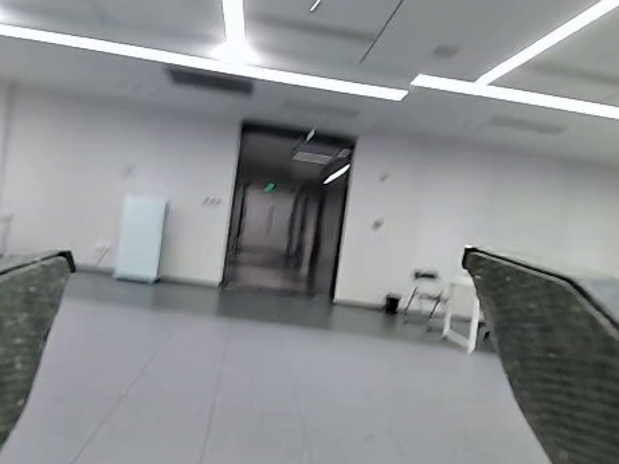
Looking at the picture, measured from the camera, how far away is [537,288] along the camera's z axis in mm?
81

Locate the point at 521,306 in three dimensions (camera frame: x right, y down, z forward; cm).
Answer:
(4.3, 1.5, 8.5)

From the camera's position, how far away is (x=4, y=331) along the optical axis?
79 mm

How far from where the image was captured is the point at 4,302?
0.078m

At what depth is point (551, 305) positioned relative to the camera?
0.259 feet

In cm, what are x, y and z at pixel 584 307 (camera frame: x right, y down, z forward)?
(4.9, 1.4, 7.4)

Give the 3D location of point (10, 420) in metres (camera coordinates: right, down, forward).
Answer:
(-0.063, 0.040, 0.082)

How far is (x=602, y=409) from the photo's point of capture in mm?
73

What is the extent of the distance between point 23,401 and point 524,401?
0.108 meters

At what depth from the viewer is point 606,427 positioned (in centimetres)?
7.2

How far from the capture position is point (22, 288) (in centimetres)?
8.2

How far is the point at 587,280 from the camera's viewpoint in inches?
3.00

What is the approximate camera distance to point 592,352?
74mm

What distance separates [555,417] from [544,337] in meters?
0.016
